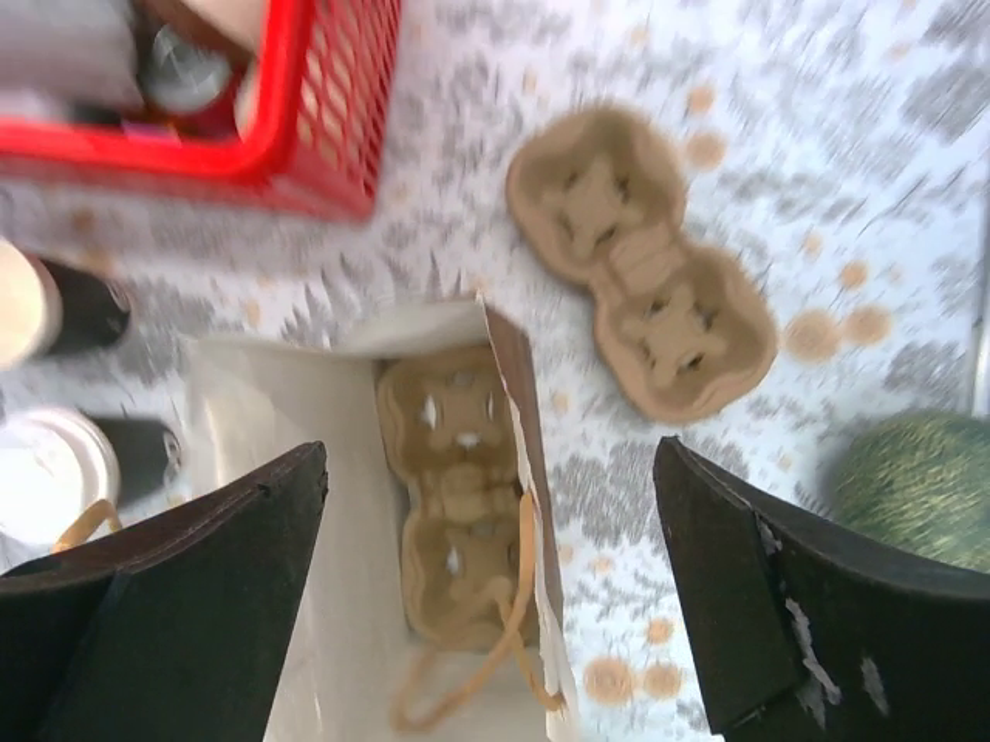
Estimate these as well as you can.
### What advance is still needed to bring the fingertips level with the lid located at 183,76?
Roughly 306 mm.

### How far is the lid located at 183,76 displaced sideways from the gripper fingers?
Maybe 196 mm to the left.

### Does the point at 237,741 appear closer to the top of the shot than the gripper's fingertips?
No.

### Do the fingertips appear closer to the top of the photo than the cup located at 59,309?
No.

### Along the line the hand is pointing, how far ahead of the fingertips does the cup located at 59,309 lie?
209 mm ahead.

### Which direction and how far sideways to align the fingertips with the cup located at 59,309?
From here, 290 mm to the left.

